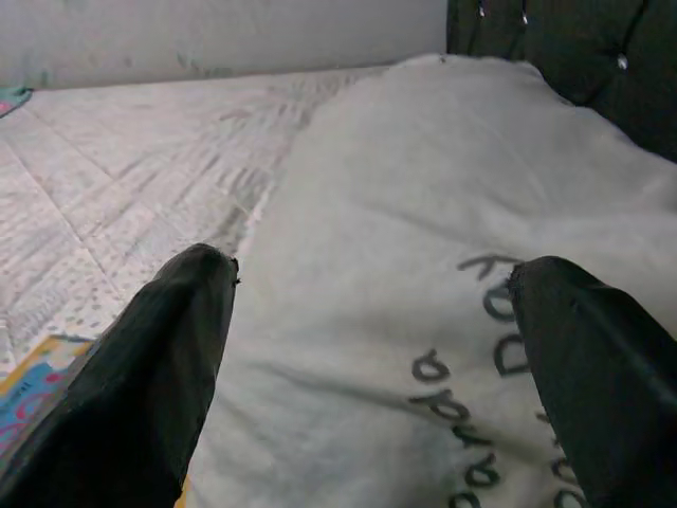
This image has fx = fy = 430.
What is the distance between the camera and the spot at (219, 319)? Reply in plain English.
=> I'd say 90 mm.
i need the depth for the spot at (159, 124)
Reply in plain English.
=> About 997 mm from the camera.
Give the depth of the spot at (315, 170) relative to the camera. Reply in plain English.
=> Somewhere near 324 mm.
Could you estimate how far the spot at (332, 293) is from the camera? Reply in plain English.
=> Estimated at 221 mm.
